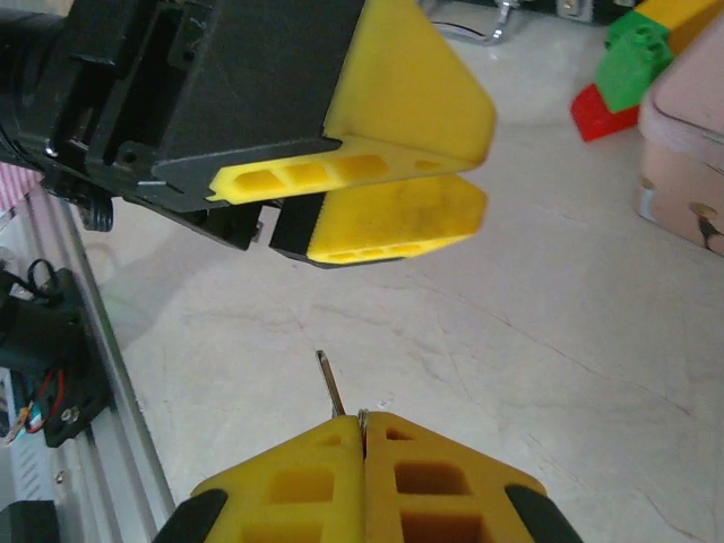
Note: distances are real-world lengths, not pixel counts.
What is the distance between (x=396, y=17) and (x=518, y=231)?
23.4 centimetres

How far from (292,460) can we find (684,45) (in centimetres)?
34.8

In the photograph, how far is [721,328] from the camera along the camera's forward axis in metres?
0.23

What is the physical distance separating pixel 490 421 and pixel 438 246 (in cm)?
14.3

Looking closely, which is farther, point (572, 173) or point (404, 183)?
point (572, 173)

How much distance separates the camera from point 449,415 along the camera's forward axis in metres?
0.26

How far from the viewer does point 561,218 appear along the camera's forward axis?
0.936ft

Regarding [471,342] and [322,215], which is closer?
[322,215]

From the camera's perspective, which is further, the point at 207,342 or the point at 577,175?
the point at 207,342

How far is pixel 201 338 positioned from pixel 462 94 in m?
0.33

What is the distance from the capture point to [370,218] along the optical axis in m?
0.15

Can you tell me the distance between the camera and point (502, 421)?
250 mm

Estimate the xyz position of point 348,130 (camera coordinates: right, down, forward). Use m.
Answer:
(-0.001, -0.026, 0.080)

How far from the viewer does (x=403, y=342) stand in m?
0.29

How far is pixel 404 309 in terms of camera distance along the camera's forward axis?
0.31 m

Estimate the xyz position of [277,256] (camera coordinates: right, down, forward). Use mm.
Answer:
(-67, -14, 376)

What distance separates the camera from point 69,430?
1.241 ft
